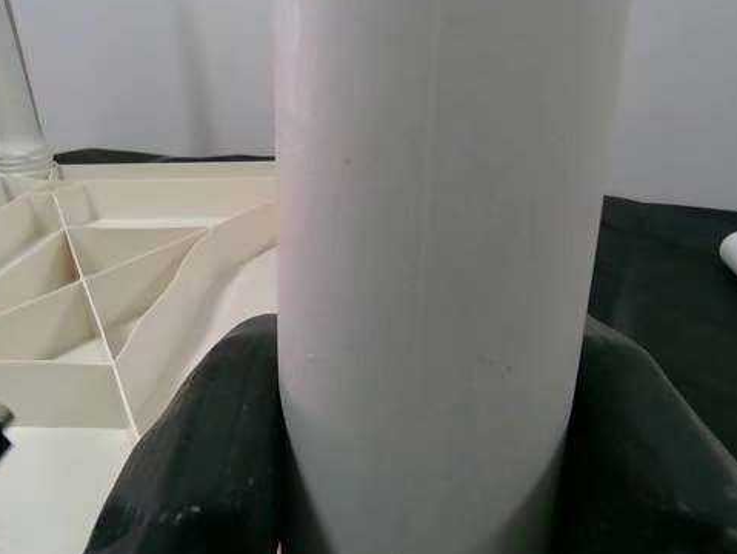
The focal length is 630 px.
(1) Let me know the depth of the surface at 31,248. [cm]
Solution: 49.4cm
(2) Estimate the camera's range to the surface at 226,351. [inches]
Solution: 2.8in
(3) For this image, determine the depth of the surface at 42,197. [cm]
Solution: 53.0cm
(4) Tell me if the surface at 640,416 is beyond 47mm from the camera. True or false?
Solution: True
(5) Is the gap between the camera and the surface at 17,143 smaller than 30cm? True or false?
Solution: False
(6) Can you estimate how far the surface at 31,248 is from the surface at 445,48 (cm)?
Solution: 52.0cm
